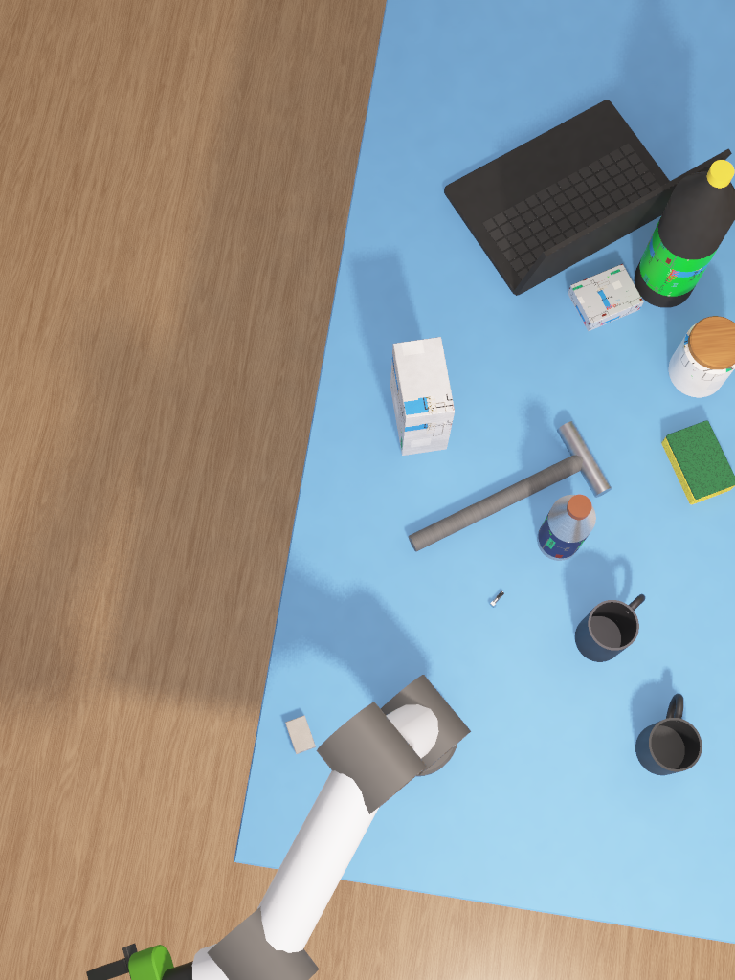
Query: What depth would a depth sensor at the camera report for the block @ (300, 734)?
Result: around 1.64 m
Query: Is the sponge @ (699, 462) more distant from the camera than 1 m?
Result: yes
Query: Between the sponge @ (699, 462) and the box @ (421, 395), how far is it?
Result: around 0.41 m
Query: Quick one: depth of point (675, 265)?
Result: around 1.71 m
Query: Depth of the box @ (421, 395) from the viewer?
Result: around 1.62 m
